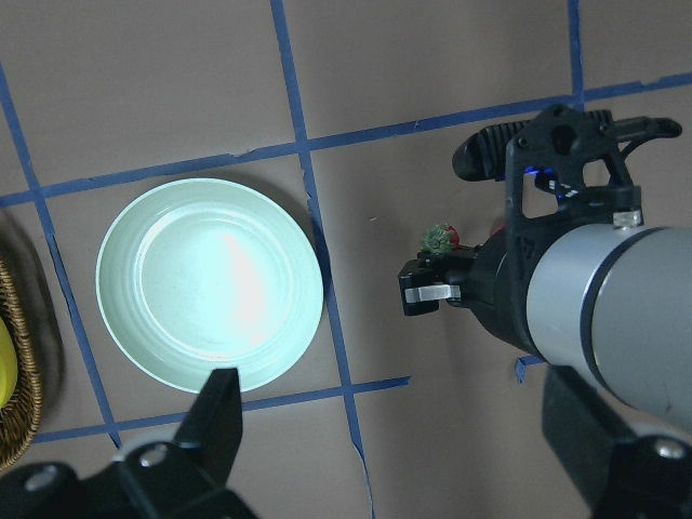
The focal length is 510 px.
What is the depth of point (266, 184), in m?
0.442
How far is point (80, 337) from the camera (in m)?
0.477
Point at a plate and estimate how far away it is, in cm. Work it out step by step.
Location: (209, 284)
Edge pixels: (95, 285), (322, 285)
Apparent size = 322 - 95 = 227 px
True size ≈ 19.7 cm
Distance from the camera = focal length · true size / apparent size = 510 · 19.7 / 227 = 44.3 cm
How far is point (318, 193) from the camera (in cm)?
44.5
